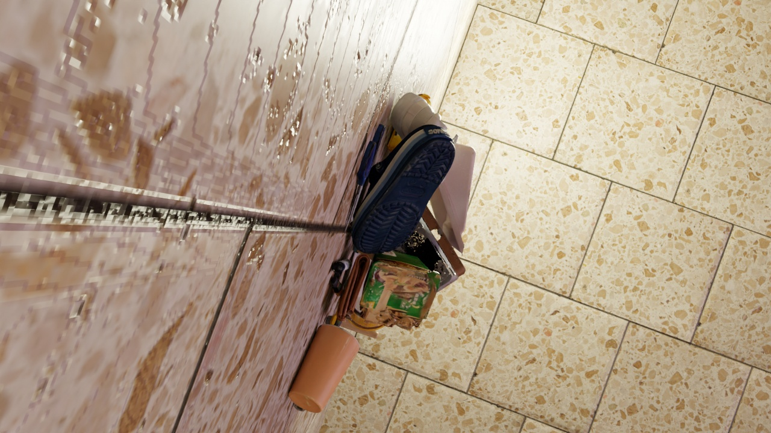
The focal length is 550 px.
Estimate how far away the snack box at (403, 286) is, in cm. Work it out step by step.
Edges: (362, 290), (437, 290)
Physical size across the line of sight ≈ 12.8 cm
Size in pixels = 437 - 362 = 75 px
Depth = focal length × physical size / size in pixels = 550 × 12.8 / 75 = 93.9 cm
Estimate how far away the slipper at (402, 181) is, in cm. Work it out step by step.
Edges: (436, 126), (361, 252)
Physical size across the line of sight ≈ 22.4 cm
Size in pixels = √((436 - 361)² + (252 - 126)²) = 147 px
Depth = focal length × physical size / size in pixels = 550 × 22.4 / 147 = 83.8 cm
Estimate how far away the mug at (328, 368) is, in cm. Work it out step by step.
Edges: (343, 329), (303, 410)
Physical size across the line of sight ≈ 14.5 cm
Size in pixels = √((343 - 303)² + (410 - 329)²) = 90 px
Depth = focal length × physical size / size in pixels = 550 × 14.5 / 90 = 88.6 cm
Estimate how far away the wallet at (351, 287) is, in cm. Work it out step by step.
Edges: (364, 253), (340, 321)
Physical size across the line of sight ≈ 12.1 cm
Size in pixels = √((364 - 340)² + (321 - 253)²) = 72 px
Depth = focal length × physical size / size in pixels = 550 × 12.1 / 72 = 92.4 cm
